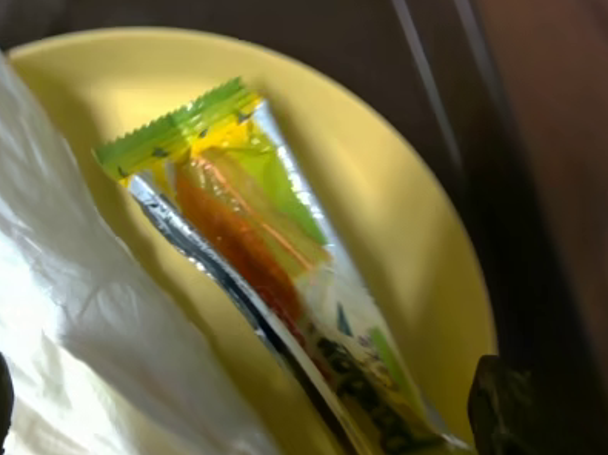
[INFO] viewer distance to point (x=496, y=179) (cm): 17.7
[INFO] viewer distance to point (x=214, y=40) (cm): 12.4
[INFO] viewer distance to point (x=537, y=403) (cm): 8.1
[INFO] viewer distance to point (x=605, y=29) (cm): 19.7
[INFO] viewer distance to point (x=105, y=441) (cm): 12.8
